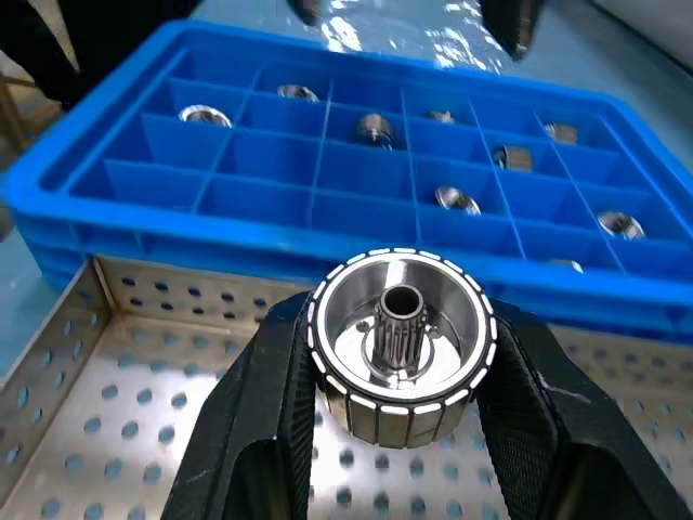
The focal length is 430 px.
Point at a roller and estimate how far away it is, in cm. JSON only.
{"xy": [402, 347], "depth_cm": 7.7}
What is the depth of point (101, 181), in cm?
21.3
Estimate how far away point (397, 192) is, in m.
0.274
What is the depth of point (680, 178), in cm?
27.7
